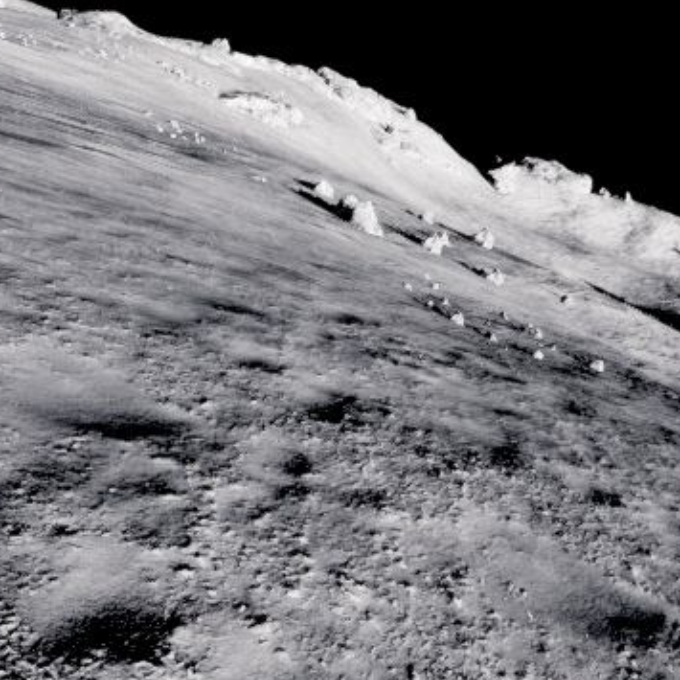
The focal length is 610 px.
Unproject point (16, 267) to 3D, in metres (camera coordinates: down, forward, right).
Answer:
(-0.86, 6.89, -3.77)

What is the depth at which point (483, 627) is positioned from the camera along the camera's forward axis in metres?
4.15

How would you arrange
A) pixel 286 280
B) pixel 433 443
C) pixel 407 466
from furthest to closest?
1. pixel 286 280
2. pixel 433 443
3. pixel 407 466

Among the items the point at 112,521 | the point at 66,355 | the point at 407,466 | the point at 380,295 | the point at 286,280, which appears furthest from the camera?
the point at 380,295

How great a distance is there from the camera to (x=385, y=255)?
2241cm

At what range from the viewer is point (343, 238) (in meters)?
22.3

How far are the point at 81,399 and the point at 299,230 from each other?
15.7 metres

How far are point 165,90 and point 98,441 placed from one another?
53.4 m

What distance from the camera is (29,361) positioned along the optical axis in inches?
197

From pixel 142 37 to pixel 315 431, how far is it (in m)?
77.0

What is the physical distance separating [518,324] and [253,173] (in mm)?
17503

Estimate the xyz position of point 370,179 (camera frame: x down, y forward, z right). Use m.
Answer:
(-19.69, 73.67, 3.58)

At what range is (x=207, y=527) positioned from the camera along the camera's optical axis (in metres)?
3.96

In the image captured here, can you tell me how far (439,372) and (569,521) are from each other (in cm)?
371

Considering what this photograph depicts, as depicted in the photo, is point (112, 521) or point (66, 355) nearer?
point (112, 521)

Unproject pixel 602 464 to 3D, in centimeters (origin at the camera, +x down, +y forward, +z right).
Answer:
(160, 831, 340)

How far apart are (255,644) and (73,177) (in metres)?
13.1

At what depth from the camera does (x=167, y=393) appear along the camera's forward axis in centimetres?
543

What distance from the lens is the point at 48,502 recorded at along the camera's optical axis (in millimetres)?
3590

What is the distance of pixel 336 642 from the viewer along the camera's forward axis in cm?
350

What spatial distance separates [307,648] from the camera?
11.1ft

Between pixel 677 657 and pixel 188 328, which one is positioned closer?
pixel 677 657
